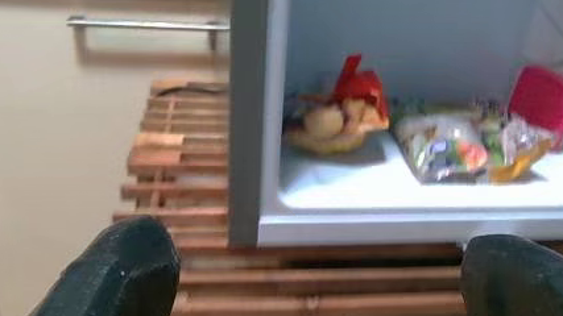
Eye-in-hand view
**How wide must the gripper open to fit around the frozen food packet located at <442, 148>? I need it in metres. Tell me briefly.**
To grasp the frozen food packet located at <442, 148>, the gripper must open about 0.066 m.

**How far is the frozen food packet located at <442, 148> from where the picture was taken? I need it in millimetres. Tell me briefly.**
The z-distance from the camera to the frozen food packet located at <442, 148> is 444 mm.

